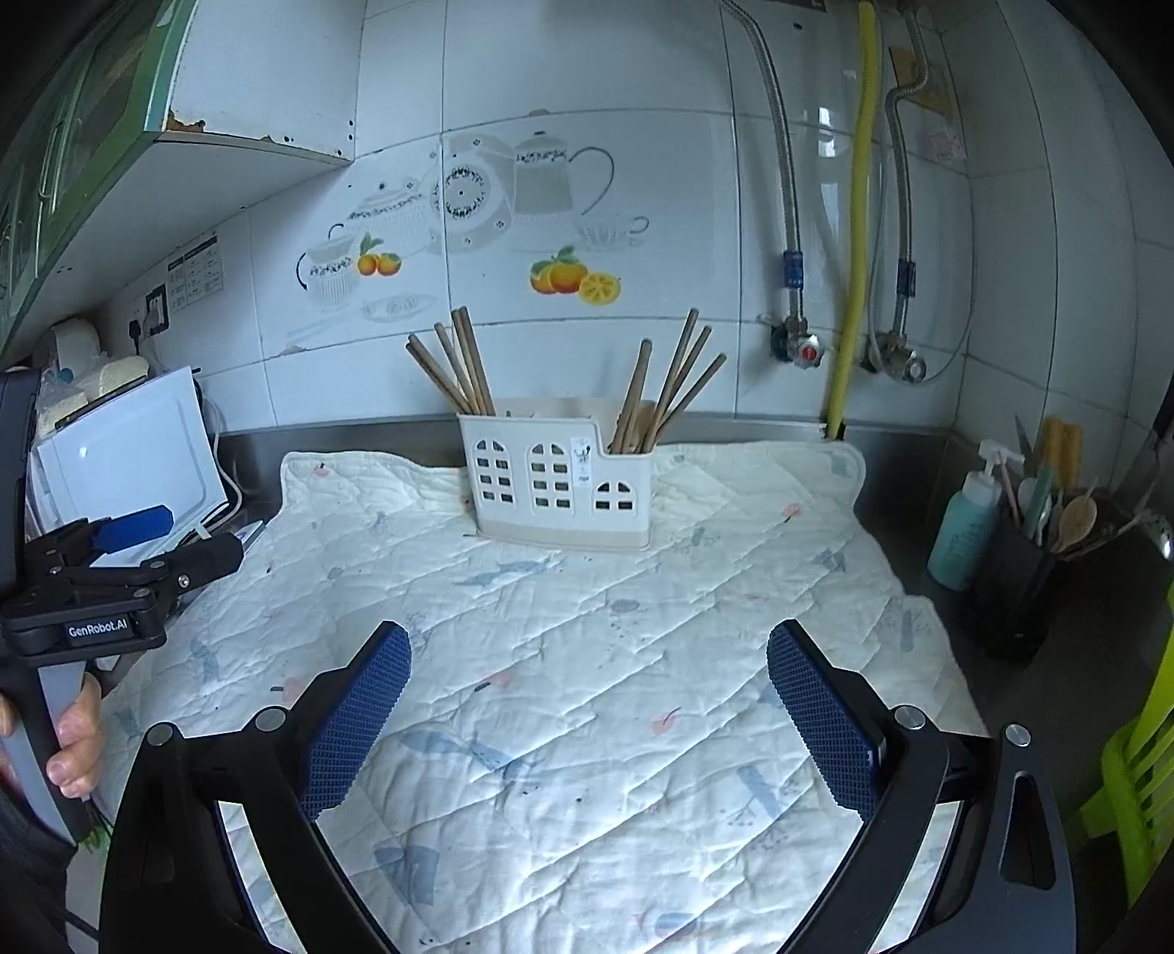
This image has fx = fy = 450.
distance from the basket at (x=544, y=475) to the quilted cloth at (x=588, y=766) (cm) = 27.4
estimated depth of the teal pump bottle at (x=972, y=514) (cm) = 33.2
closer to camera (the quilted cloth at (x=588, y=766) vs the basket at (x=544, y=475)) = quilted cloth
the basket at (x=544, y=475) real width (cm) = 18.8
